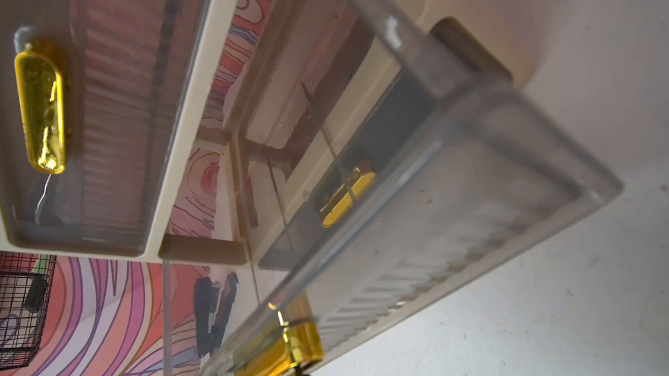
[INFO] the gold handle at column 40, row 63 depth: 4 inches
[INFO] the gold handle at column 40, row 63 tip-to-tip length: 2 inches
